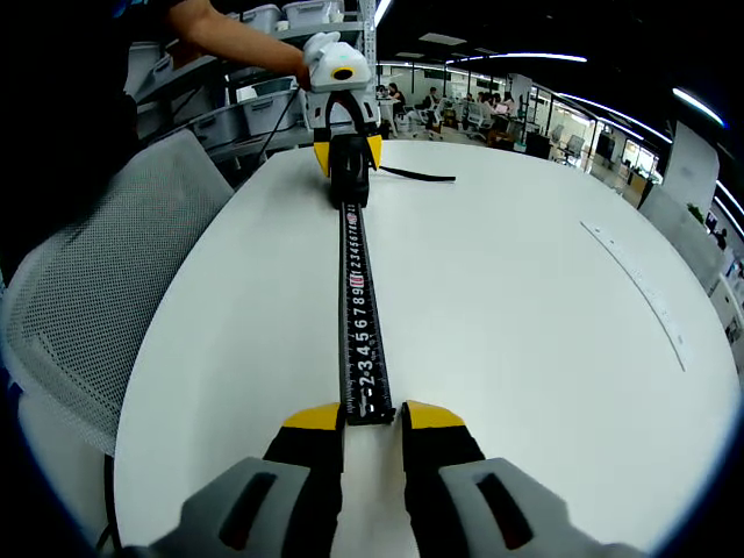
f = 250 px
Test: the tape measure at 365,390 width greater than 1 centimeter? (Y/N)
Y

